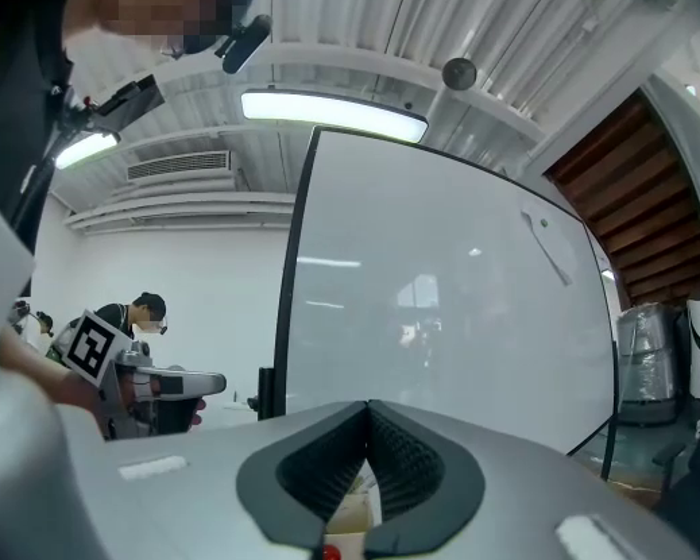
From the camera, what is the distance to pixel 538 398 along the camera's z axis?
32.6 cm

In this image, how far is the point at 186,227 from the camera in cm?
230.3

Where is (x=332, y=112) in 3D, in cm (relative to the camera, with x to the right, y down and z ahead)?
(-12.8, -109.4, 114.4)

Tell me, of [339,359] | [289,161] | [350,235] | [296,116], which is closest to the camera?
[339,359]

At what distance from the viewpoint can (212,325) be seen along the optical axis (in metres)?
2.059

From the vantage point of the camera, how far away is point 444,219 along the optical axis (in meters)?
0.442

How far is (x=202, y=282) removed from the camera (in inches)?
86.53

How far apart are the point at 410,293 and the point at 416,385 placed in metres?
0.165

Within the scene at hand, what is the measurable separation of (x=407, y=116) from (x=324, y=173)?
1162 millimetres

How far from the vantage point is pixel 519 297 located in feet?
1.331

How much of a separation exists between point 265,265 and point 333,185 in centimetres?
221.8

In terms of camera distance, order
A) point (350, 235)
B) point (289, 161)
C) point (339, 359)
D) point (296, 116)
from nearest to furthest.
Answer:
point (339, 359)
point (350, 235)
point (296, 116)
point (289, 161)

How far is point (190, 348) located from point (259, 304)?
3.163 feet

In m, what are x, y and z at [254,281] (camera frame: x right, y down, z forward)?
(-1.136, 0.004, 2.315)

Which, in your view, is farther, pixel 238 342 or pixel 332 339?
pixel 238 342

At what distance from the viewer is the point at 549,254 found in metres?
0.475

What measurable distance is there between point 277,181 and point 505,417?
8.643 feet

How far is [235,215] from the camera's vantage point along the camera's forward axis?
2435 mm

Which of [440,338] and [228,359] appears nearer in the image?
[440,338]

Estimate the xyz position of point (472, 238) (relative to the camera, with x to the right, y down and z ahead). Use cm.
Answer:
(29.3, -10.6, 43.9)

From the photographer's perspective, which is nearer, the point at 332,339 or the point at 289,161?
the point at 332,339

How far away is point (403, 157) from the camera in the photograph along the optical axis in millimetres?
497

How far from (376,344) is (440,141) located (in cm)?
199.4
